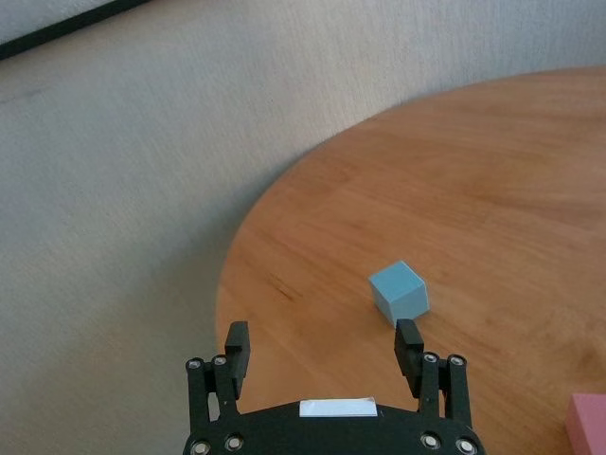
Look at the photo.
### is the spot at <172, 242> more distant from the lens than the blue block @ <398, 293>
yes

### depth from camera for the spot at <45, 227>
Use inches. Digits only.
18.3

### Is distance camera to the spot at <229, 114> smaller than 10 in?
no

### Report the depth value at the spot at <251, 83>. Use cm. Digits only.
48.1

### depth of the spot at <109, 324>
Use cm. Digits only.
56.5

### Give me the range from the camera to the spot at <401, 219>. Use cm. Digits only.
36.6

